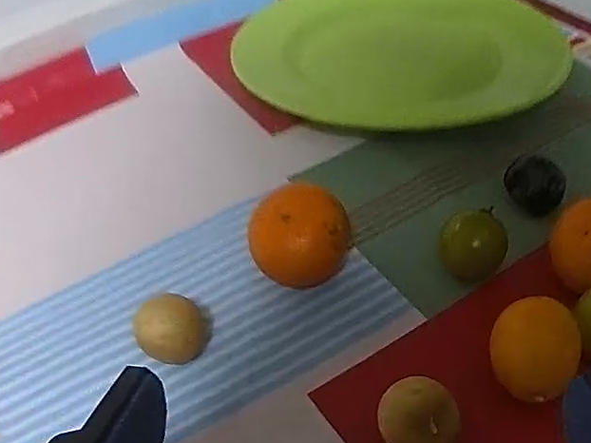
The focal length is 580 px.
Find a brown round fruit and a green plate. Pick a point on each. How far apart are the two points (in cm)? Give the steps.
Brown round fruit: at (415, 415), depth ~ 16.9 cm
Green plate: at (368, 51), depth ~ 37.5 cm
Gap in the image plane ~ 17.0 cm
Depth gap = 37.5 - 16.9 = 20.6 cm
Distance = sqrt(gap in the image plane**2 + depth gap**2) = sqrt(17.0**2 + 20.6**2) = 26.7 cm
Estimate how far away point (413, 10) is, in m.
0.417
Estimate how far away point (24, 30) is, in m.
0.359
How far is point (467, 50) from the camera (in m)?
0.375
